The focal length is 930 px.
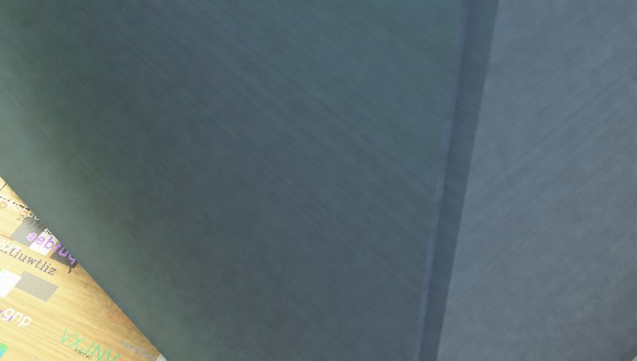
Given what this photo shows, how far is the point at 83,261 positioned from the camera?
2.413 ft

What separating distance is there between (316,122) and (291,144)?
0.027m

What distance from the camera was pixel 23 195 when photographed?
778mm

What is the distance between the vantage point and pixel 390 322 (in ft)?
1.142

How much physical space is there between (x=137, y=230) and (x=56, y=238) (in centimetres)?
24.2

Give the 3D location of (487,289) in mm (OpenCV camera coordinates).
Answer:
(62, 39, 337)

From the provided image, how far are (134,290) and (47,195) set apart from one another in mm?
112

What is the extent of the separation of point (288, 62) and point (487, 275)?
104 mm

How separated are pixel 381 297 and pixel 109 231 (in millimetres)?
316

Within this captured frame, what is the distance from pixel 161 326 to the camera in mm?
649

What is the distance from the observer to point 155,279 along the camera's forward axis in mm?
589

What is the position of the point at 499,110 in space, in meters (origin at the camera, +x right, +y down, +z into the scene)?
(0.049, -0.019, 0.249)

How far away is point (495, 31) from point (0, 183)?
0.673 metres

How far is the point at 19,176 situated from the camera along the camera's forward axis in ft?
2.448

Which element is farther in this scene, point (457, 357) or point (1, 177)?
point (1, 177)

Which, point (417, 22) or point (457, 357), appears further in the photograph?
point (457, 357)

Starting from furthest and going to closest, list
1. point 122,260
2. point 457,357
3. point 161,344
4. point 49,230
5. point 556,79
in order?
point 49,230
point 161,344
point 122,260
point 457,357
point 556,79

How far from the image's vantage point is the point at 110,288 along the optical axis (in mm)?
712

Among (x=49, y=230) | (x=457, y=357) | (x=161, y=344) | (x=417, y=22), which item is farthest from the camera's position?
(x=49, y=230)

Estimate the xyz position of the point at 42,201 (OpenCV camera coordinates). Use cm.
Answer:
(-21.8, 1.6, 73.1)

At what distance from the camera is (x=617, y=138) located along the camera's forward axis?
1.114ft

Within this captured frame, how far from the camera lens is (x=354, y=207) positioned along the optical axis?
31.9cm

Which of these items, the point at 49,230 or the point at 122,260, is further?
the point at 49,230
